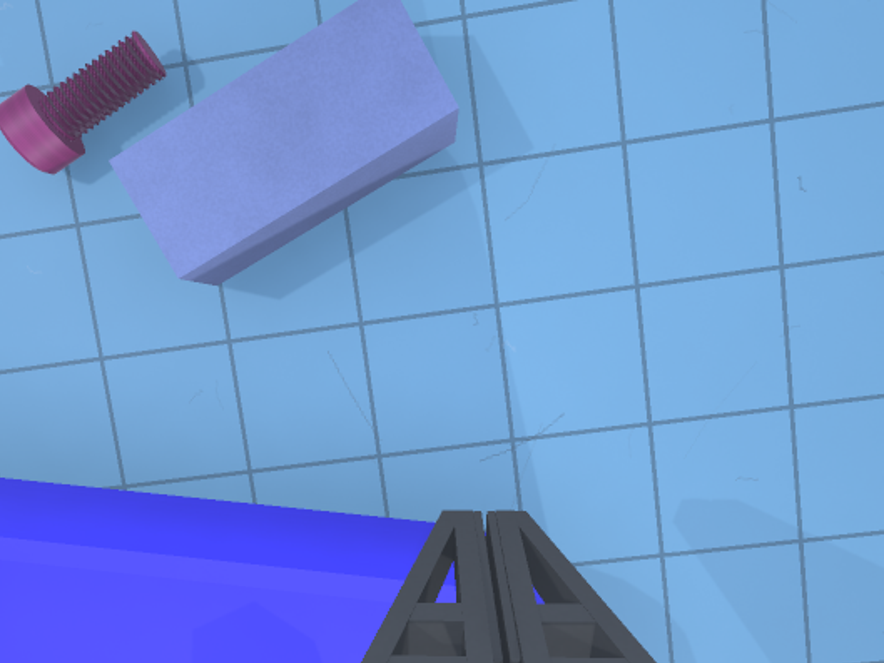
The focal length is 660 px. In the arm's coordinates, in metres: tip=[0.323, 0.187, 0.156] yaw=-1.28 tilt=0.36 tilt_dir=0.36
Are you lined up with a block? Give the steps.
Block: at (291, 142)
Where the gripper would land: (461, 439)
Error right in the image ≈ -0.039 m
Error up in the image ≈ 0.070 m
Image right, in the arm's axes = (cos(yaw), sin(yaw)) = (cos(-1.28), sin(-1.28)) = (0.287, -0.958)
Image up, in the arm's axes = (-sin(yaw), cos(yaw)) = (0.958, 0.287)
Move = error right × image right + error up × image up = -0.039 × (0.287, -0.958) + 0.070 × (0.958, 0.287) = (0.056, 0.057) m
Goal = tip + move = (0.323, 0.187) + (0.056, 0.057) = (0.379, 0.244) m
Length of the move = √(0.056² + 0.057²) = 0.080 m
Lined up (within 0.02 m)? 0.080 ≥ 0.02, so no
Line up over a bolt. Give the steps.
Bolt: at (76, 104)
Where the gripper would land: (461, 439)
Error right in the image ≈ -0.093 m
Error up in the image ≈ 0.083 m
Image right, in the arm's axes = (cos(yaw), sin(yaw)) = (cos(-1.28), sin(-1.28)) = (0.287, -0.958)
Image up, in the arm's axes = (-sin(yaw), cos(yaw)) = (0.958, 0.287)
Move = error right × image right + error up × image up = -0.093 × (0.287, -0.958) + 0.083 × (0.958, 0.287) = (0.053, 0.113) m
Goal = tip + move = (0.323, 0.187) + (0.053, 0.113) = (0.376, 0.300) m
Length of the move = √(0.053² + 0.113²) = 0.125 m
Already lined up (within 0.02 m)? 0.125 ≥ 0.02, so no
